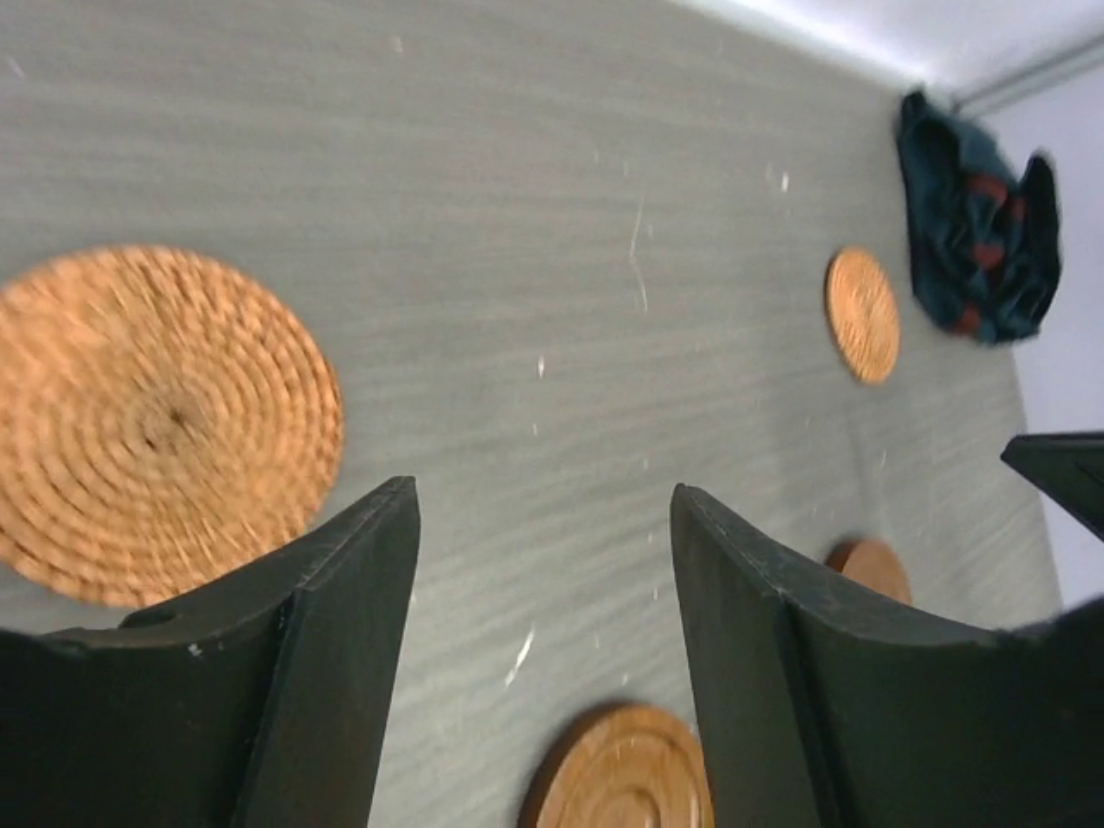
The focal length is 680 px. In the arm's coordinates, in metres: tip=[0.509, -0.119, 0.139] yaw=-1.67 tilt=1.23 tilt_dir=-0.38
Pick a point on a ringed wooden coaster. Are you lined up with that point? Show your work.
Ringed wooden coaster: pixel (859, 302)
Going straight down, the gripper lands at: (341, 528)
Error right in the image ≈ 0.369 m
Error up in the image ≈ 0.186 m
Image right, in the arm's axes = (cos(yaw), sin(yaw)) = (cos(-1.67), sin(-1.67)) = (-0.099, -0.995)
Image up, in the arm's axes = (-sin(yaw), cos(yaw)) = (0.995, -0.099)
Move = error right · image right + error up · image up = 0.369 · (-0.099, -0.995) + 0.186 · (0.995, -0.099) = (0.149, -0.386) m
New position = tip + move = (0.509, -0.119) + (0.149, -0.386) = (0.658, -0.505) m
Distance to move = √(0.149² + (-0.386)²) = 0.414 m
Lined up (within 0.02 m)? 0.414 ≥ 0.02, so no
